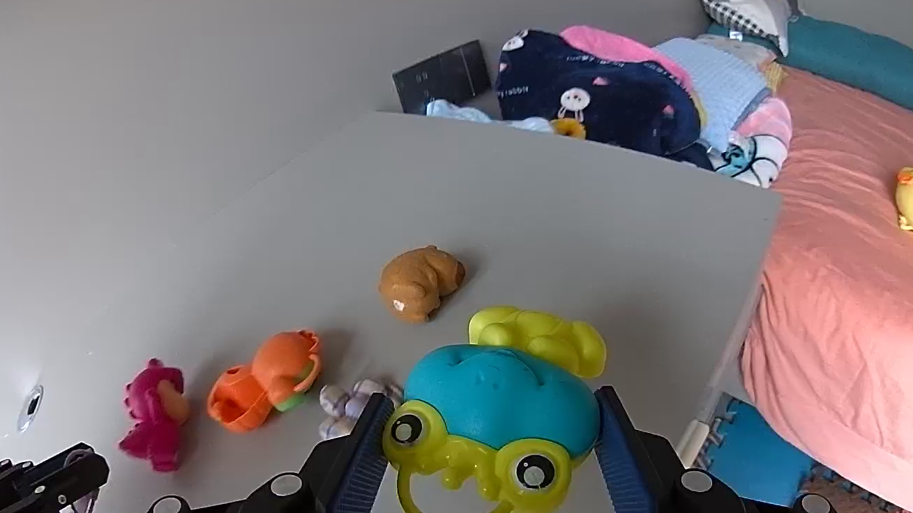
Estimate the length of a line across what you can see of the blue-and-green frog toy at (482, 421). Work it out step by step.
Real span ≈ 5.2 cm
Endpoints: (398, 407), (596, 440)
Span in the image = √((596 - 398)² + (440 - 407)²) = 201 px
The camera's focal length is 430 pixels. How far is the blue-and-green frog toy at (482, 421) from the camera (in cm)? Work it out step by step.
Distance = focal length · real span / span in the image = 430 · 5.2 / 201 = 11.1 cm
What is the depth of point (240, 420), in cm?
18.3
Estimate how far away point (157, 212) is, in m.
0.359
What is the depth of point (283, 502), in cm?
6.9
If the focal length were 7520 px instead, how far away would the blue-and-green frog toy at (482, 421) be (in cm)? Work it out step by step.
Distance = focal length · real span / span in the image = 7520 · 5.2 / 201 = 194.5 cm
